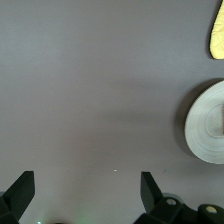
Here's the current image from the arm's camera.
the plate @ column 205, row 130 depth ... 0.646 m
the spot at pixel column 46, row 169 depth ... 0.617 m
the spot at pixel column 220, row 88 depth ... 0.598 m
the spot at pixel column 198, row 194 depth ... 0.742 m
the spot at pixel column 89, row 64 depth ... 0.552 m
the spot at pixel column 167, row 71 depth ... 0.597 m
